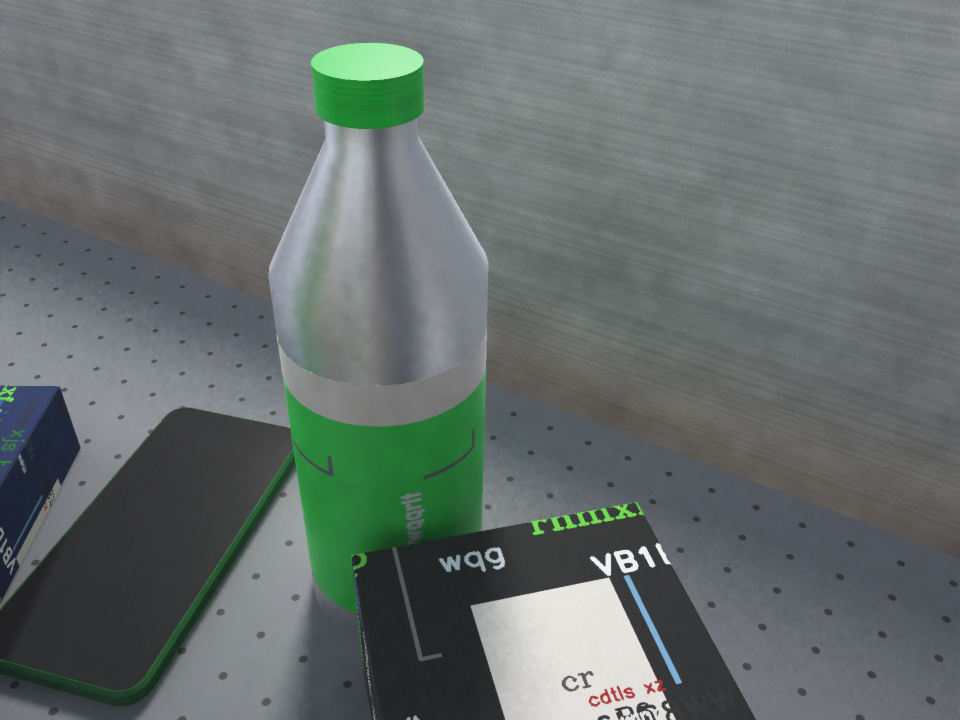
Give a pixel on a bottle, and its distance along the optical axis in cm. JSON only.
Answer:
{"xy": [379, 328], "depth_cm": 25.2}

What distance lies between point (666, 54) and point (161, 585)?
12.19 inches

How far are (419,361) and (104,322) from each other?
31.2 cm

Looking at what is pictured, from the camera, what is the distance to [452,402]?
280mm

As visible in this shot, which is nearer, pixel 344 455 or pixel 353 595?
pixel 344 455

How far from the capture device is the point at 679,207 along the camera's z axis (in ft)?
1.428

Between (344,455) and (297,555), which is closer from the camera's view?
(344,455)

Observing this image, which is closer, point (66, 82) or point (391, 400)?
point (391, 400)

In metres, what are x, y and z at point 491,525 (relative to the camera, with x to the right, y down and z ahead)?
(0.005, 0.072, 0.388)

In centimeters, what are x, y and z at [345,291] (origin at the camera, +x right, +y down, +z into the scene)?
(-3.8, -1.9, 25.0)

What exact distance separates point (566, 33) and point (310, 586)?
27.3 centimetres

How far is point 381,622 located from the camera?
267 mm

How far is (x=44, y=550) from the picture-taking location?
373mm

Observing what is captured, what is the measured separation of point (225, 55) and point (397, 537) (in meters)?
0.358

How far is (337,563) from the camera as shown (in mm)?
319

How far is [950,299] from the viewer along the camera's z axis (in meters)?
0.392

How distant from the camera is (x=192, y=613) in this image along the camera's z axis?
34.1cm

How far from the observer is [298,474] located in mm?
313
